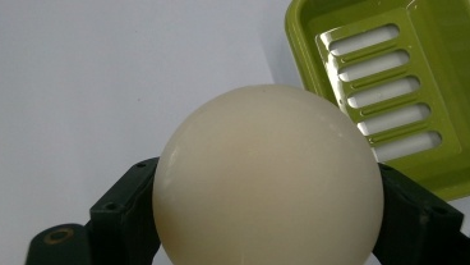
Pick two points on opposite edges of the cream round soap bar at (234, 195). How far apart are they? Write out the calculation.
Real span ≈ 6.3 cm
Endpoints: (153, 195), (382, 195)
Span in pixels = 382 − 153 = 229 px
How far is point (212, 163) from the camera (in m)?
0.071
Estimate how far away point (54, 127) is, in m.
0.203
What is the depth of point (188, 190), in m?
0.072
